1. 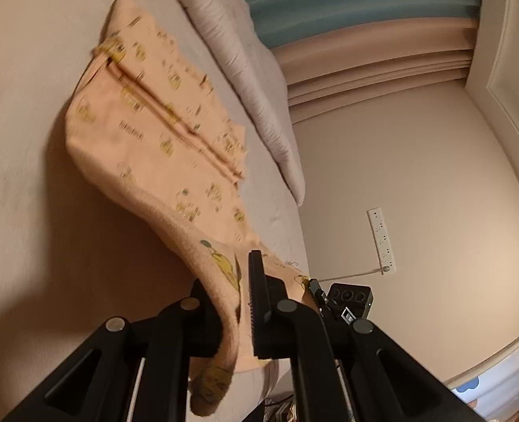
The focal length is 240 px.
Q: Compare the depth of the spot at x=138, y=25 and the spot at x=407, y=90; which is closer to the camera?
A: spot at x=138, y=25
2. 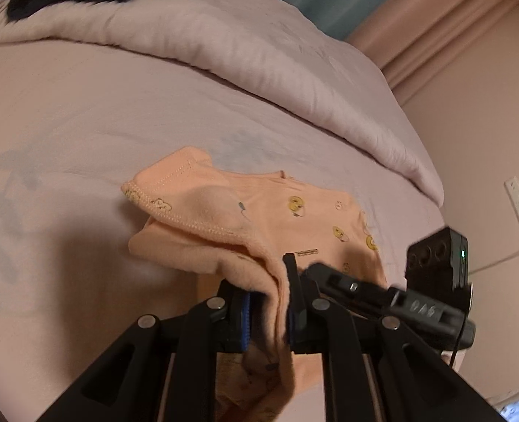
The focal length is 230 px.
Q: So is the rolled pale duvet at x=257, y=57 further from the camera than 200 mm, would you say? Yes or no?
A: Yes
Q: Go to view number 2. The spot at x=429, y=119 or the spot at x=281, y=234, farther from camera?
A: spot at x=429, y=119
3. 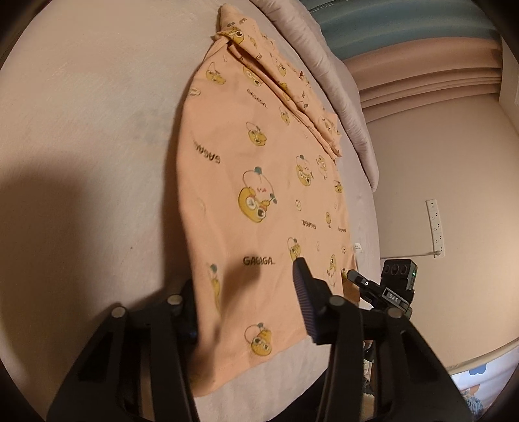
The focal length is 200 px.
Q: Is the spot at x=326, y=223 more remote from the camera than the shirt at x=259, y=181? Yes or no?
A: Yes
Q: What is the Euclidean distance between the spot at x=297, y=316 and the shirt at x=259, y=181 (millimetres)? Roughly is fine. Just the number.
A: 139
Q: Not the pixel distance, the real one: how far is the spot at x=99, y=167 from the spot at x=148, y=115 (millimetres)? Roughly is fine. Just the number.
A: 48
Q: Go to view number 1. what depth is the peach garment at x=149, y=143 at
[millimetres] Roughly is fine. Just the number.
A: 250
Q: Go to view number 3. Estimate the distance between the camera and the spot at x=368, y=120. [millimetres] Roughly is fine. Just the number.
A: 1552
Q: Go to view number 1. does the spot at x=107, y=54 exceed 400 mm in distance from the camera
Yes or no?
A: No
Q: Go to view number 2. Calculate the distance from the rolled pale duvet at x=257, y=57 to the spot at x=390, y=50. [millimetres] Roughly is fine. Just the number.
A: 1217
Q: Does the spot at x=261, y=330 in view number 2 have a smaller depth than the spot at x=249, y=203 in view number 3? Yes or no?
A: Yes
